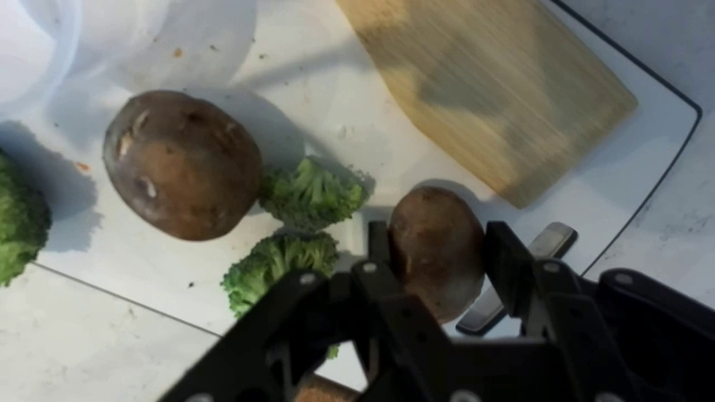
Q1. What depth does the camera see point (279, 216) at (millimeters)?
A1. 157

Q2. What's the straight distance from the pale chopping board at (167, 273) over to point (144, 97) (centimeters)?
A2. 10.0

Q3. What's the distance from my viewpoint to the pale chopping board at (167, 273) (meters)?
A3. 0.195

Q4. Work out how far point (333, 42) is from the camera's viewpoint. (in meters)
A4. 0.151

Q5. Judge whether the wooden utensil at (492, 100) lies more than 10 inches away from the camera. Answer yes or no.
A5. no

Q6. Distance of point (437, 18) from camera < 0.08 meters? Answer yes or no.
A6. no

